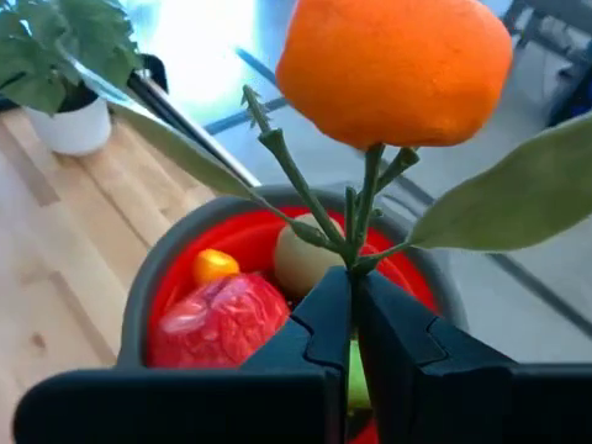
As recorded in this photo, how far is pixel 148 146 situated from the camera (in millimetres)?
606

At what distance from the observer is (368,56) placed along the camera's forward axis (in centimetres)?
7.5

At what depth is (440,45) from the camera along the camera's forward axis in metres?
0.074

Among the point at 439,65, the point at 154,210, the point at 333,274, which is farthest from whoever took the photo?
the point at 154,210

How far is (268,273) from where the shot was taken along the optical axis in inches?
12.05

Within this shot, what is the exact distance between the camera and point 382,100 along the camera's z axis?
7.7cm

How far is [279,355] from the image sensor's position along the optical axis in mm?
62

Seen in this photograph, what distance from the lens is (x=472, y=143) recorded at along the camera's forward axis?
6.889 feet

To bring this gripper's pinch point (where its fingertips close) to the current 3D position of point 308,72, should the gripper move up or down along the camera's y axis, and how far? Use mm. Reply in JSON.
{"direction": "up", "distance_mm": 48}

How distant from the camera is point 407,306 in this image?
0.256 ft

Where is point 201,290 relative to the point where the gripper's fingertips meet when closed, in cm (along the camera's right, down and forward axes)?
(-7.0, 2.1, 12.1)

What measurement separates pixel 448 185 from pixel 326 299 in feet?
6.373

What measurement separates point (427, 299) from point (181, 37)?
2.512m

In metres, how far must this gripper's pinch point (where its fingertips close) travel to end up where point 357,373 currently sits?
0.139

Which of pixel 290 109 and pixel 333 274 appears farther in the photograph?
pixel 290 109

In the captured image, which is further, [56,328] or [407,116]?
[56,328]

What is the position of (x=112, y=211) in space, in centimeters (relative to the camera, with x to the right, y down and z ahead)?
(-23.2, -1.3, 52.6)

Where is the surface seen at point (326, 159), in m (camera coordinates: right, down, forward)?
(0.144, -0.291, 1.872)

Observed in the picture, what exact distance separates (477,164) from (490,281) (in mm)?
686

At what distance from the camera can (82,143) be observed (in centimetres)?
55.4

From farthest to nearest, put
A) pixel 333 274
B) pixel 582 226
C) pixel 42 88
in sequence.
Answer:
1. pixel 582 226
2. pixel 42 88
3. pixel 333 274

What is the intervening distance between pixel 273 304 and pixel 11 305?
0.363m

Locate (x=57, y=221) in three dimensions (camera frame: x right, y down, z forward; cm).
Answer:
(-28.9, -0.1, 50.6)

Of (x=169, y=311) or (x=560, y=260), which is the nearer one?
(x=169, y=311)

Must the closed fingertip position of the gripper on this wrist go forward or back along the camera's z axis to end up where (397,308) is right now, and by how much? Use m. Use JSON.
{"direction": "back", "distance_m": 0.031}

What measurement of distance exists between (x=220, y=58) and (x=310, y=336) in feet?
8.061

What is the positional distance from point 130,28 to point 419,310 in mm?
507
